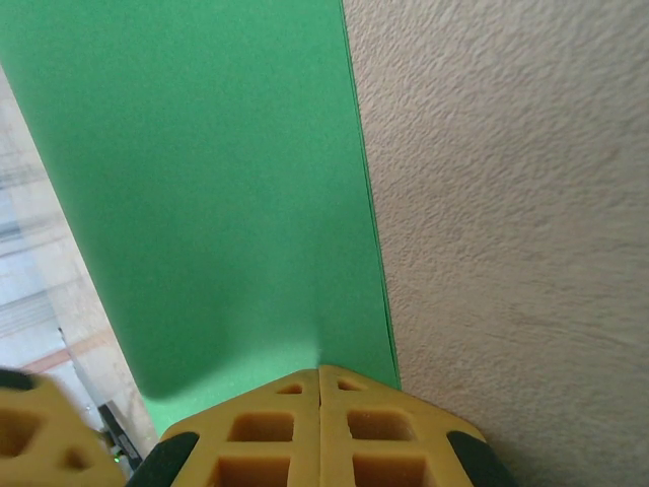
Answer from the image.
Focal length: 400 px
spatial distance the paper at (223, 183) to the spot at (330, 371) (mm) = 48
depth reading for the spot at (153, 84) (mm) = 95
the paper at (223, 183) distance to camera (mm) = 91
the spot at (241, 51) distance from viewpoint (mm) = 73
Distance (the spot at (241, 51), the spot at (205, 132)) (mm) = 23
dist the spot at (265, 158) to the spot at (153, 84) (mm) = 40
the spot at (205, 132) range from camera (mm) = 89
